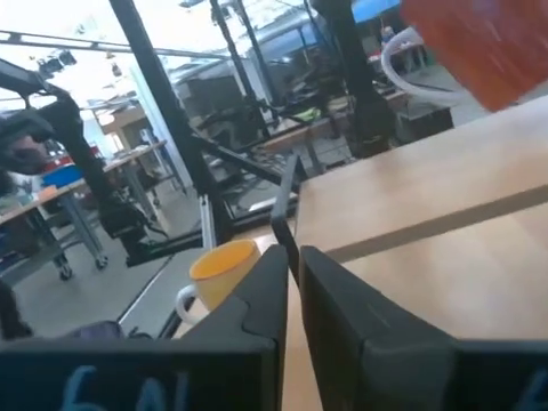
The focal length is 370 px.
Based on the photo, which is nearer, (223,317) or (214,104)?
(223,317)

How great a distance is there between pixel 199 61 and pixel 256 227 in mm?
3225

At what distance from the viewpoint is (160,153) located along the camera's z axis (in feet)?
12.966

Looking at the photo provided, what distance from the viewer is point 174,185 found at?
398.1 cm

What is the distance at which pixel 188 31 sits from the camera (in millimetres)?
3544

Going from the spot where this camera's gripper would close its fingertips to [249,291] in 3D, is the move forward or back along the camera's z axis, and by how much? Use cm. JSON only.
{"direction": "back", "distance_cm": 3.6}

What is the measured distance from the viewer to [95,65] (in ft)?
13.373

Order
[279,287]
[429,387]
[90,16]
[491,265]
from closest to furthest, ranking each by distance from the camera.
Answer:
[429,387], [279,287], [491,265], [90,16]

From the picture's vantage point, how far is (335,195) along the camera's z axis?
34.4 centimetres

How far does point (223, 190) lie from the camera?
0.834 m

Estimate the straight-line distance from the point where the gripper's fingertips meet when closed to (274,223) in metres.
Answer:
0.138

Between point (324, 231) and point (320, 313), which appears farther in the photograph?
point (324, 231)

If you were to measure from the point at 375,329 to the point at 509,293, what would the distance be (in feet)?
1.176

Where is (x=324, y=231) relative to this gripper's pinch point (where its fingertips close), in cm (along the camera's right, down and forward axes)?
(3.1, 0.1, 17.2)

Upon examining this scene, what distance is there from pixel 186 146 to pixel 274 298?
0.748 metres

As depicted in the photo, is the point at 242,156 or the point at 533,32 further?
the point at 242,156

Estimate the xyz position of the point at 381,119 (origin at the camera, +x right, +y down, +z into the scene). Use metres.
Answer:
(0.202, -0.162, 0.699)

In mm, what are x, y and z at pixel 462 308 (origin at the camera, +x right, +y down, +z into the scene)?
(180, 98, 356)

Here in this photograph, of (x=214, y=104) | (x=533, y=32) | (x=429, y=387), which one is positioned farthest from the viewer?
(x=214, y=104)

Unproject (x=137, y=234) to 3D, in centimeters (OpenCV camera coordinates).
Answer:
(-33.7, 7.2, 89.7)

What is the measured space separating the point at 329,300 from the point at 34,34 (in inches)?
185.65

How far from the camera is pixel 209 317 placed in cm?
6.3

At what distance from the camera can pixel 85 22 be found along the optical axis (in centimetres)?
387.2

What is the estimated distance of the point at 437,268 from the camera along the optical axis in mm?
430

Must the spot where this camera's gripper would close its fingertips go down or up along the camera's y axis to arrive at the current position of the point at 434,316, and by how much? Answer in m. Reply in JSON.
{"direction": "down", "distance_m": 0.090}

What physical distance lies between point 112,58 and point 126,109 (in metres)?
0.571

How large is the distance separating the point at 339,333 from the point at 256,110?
94.99 inches
